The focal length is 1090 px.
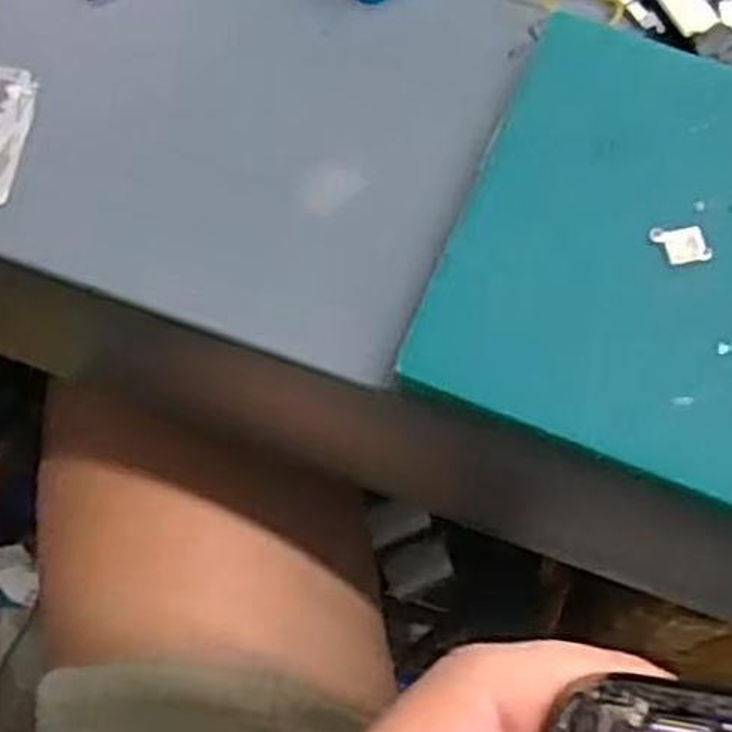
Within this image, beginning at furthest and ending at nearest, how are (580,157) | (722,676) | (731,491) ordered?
(722,676) > (580,157) > (731,491)

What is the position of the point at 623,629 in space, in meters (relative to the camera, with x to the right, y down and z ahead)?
(0.164, 0.167, 0.701)

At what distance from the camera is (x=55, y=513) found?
506 mm

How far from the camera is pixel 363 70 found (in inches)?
11.37

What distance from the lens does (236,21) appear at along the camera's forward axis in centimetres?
29.4

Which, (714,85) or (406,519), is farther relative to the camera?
(406,519)

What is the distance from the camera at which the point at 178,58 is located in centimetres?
29.1

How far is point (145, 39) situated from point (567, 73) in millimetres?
114

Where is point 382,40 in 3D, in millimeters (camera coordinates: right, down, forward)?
(4, -88, 293)

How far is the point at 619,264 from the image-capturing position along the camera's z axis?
0.824 ft

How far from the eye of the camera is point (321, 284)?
269 mm

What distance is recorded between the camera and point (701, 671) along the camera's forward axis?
2.272ft

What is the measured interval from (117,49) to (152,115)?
2.4 cm

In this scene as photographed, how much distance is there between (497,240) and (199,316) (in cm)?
7.4

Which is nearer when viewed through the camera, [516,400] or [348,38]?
[516,400]

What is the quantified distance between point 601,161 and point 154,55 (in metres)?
0.12

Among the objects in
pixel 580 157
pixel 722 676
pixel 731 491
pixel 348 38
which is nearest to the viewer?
pixel 731 491

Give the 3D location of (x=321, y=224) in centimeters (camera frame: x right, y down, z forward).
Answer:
(-1.1, -3.6, 27.4)

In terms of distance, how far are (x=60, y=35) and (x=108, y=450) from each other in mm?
238

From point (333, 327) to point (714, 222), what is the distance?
0.310 feet

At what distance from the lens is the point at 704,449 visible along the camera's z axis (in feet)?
0.77

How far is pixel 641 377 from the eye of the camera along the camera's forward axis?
0.24 metres

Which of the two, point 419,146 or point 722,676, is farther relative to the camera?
point 722,676
